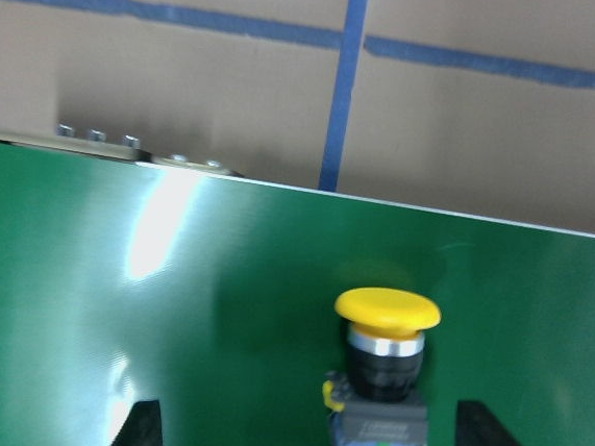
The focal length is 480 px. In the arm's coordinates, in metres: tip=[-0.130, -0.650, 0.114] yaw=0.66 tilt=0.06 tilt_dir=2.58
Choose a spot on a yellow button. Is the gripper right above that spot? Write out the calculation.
Yellow button: at (382, 313)
Going straight down, the gripper lands at: (307, 358)
Gap right in the image ≈ 0.031 m
Gap up in the image ≈ 0.023 m
Image right, in the arm's axes = (cos(yaw), sin(yaw)) = (cos(0.66), sin(0.66)) = (0.790, 0.613)
Image up, in the arm's axes = (-sin(yaw), cos(yaw)) = (-0.613, 0.790)
Move = gap right × image right + gap up × image up = 0.031 × (0.790, 0.613) + 0.023 × (-0.613, 0.790) = (0.010, 0.037) m
Goal = tip + move = (-0.130, -0.650) + (0.010, 0.037) = (-0.120, -0.613) m
Length of the move = √(0.010² + 0.037²) = 0.038 m
Lined up (within 0.02 m)? 0.038 ≥ 0.02, so no
